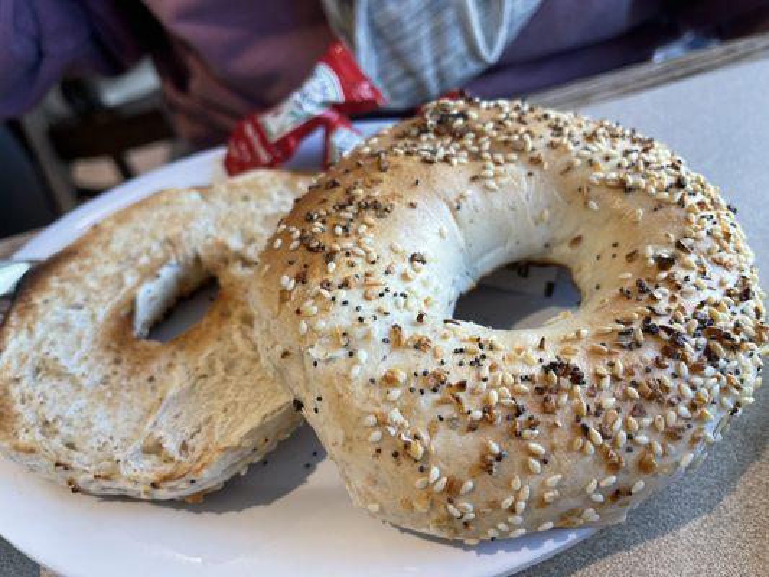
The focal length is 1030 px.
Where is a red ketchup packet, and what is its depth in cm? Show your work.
Location: (306, 116)
Endpoints: (225, 168), (367, 77)
Apparent size = sqrt((367 - 225)**2 + (168 - 77)**2) = 169 px
Real size ~ 5.5 cm
Depth = focal length * real size / apparent size = 1030 * 5.5 / 169 = 33.5 cm
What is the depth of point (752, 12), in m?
0.382
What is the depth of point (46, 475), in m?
0.264
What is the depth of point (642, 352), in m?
0.241
